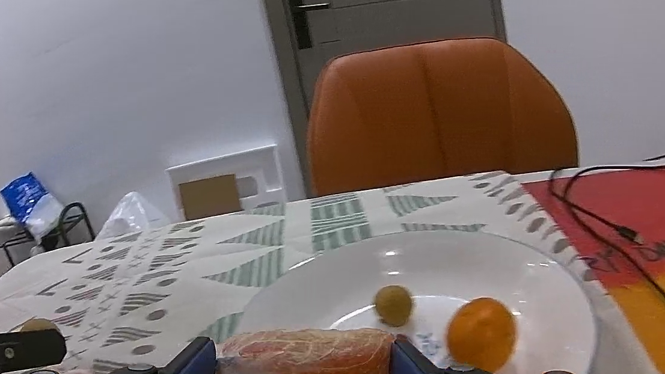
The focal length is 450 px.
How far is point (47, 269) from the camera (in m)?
0.527
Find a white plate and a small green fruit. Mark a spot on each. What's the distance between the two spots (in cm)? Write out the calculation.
White plate: at (520, 269), depth ≈ 26.4 cm
Small green fruit: at (392, 303), depth ≈ 27.6 cm
Gap across the image ≈ 8.6 cm
Depth gap = 27.6 − 26.4 = 1.2 cm
Distance = √(gap across the image² + depth gap²) = √(8.6² + 1.2²) = 8.7 cm
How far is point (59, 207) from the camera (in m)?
1.796
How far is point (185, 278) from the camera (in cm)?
39.8
